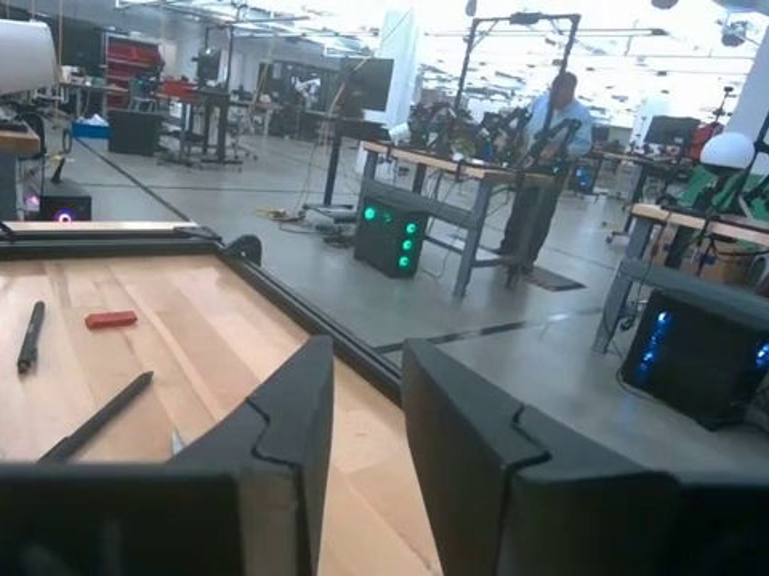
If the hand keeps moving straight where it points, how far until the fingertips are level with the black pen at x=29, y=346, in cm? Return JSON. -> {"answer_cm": 32.1}
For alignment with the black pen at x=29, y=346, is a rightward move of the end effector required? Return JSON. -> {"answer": false}
